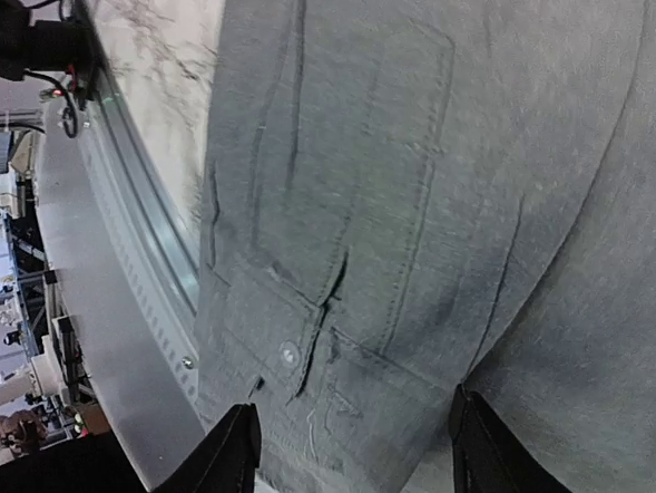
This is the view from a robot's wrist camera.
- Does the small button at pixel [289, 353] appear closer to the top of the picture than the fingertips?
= yes
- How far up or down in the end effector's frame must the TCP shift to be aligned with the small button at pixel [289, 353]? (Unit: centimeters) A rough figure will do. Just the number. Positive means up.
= -3
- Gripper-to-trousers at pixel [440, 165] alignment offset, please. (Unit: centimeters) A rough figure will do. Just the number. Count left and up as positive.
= [-3, 6]
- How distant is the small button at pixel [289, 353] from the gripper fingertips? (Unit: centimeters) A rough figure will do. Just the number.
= 7
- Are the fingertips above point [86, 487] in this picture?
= yes
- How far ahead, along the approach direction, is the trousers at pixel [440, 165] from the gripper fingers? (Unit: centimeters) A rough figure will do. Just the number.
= 5
